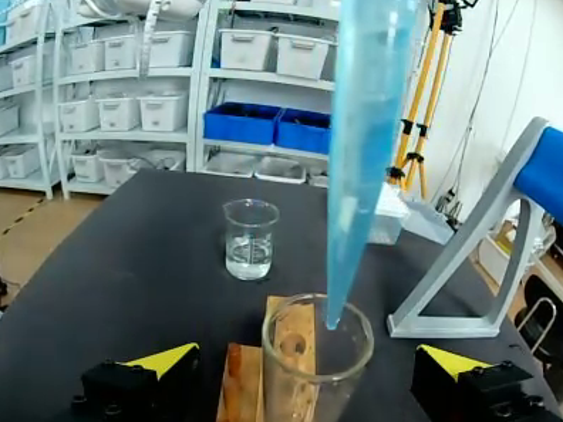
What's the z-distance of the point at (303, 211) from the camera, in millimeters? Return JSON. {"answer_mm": 550}
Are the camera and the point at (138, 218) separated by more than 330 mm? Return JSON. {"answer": true}
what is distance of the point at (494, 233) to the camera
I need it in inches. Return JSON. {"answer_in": 71.8}
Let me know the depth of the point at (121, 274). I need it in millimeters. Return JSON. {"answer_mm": 339}
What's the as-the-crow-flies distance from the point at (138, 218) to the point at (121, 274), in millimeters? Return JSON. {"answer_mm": 146}
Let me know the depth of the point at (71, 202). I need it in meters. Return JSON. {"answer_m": 1.957}
